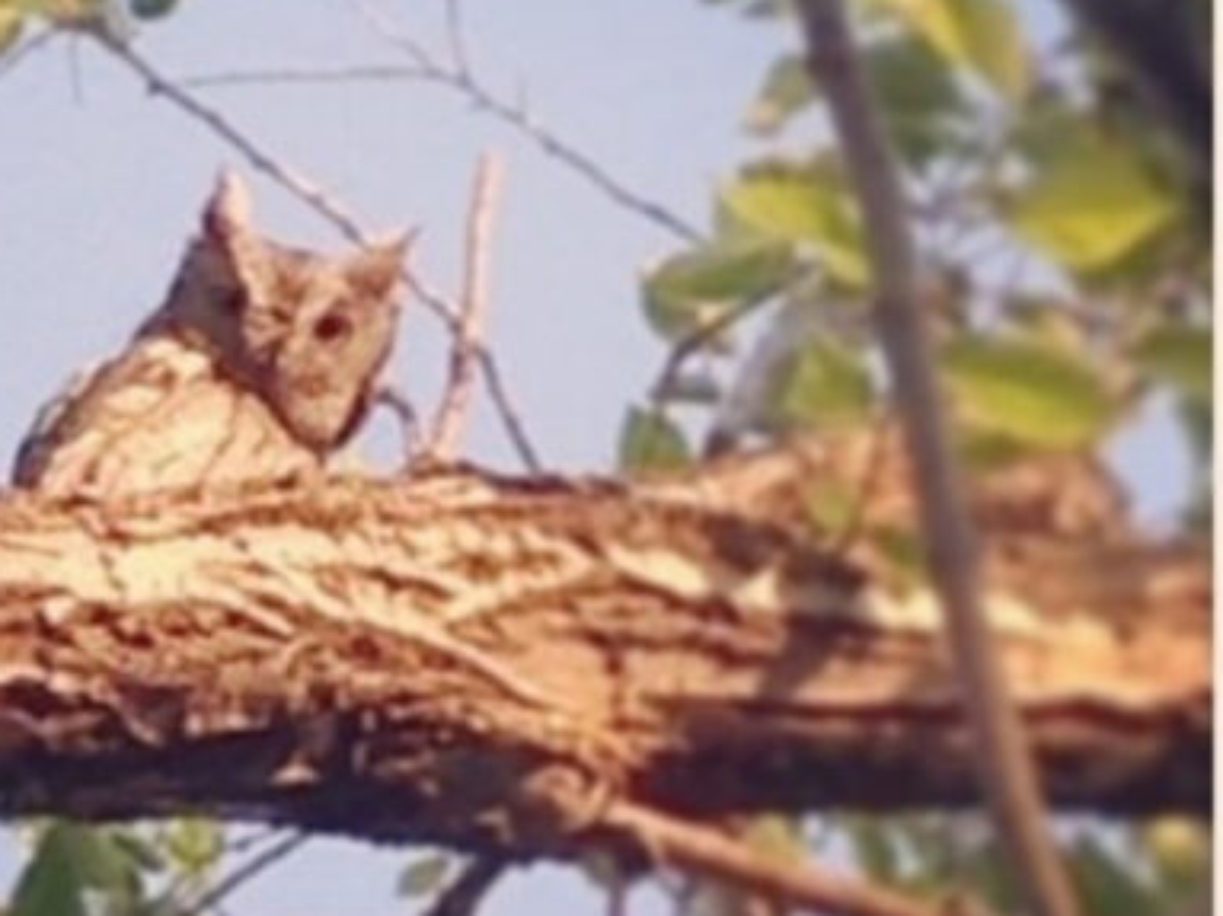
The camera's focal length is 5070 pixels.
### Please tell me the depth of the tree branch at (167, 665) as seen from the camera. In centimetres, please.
~176.3 cm.

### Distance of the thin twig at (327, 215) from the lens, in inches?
~78.9 in.

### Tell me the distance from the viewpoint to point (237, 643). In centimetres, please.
~177.2 cm.

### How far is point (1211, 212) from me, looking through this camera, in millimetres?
~1576 mm.

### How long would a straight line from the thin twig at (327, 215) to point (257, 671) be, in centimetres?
~29.7 cm.

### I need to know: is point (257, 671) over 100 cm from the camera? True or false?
True.

